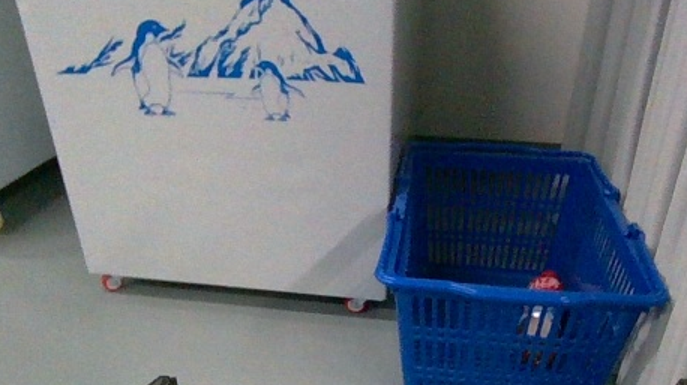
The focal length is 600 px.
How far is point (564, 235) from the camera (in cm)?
103.0
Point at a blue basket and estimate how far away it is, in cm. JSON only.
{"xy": [486, 214], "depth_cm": 105.3}
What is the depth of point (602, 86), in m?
0.969
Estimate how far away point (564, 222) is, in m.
1.025
